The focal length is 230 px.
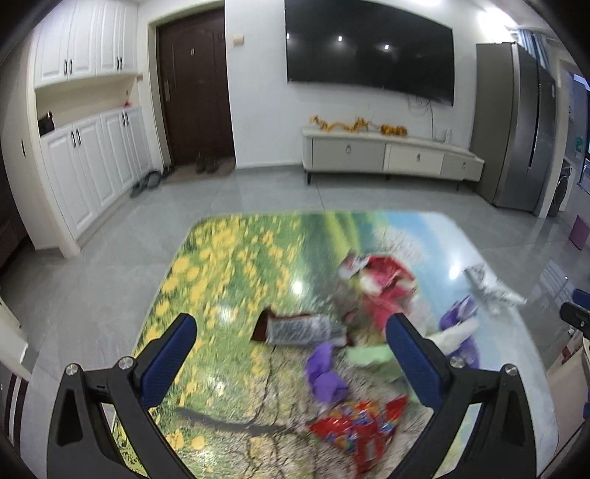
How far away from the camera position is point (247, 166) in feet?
6.392

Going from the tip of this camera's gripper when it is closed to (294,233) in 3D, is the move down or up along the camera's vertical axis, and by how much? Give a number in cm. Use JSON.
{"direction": "up", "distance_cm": 6.3}

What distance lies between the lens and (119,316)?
29.92 inches

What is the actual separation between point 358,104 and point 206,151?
5.743ft

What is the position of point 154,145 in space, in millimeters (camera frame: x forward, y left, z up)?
(2056, 1575, 1183)

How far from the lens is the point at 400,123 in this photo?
64.77 inches

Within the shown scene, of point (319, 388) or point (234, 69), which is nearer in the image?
point (319, 388)

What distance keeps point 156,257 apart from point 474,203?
254.5cm

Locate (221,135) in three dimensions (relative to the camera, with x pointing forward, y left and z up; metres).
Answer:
(2.237, 0.798, 1.276)

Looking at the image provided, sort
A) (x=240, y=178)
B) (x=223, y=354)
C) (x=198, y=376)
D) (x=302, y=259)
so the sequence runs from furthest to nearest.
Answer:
(x=240, y=178), (x=302, y=259), (x=223, y=354), (x=198, y=376)

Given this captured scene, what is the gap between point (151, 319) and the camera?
0.874 ft

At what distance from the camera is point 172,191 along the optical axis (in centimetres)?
185.0

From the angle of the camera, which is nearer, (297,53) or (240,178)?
(297,53)

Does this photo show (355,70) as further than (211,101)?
No

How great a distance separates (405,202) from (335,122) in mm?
879

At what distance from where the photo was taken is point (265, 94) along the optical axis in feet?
5.021

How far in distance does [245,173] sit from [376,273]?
75.35 inches

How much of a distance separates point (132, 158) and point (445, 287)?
2.623 m

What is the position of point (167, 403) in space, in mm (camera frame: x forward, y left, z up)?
(177, 137, -170)

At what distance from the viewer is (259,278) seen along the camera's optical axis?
328mm

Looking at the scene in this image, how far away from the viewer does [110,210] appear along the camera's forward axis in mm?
1538

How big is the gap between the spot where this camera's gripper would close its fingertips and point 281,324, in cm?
10.1

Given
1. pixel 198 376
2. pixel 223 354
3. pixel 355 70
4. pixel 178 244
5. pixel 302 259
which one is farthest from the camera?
pixel 355 70

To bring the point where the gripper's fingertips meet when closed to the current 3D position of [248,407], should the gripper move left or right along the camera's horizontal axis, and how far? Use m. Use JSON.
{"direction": "left", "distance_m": 0.044}

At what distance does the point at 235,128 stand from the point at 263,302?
1860 millimetres

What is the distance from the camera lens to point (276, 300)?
0.971 ft

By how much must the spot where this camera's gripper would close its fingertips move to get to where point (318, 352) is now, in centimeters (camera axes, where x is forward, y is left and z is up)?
(7.8, -2.7, -6.9)
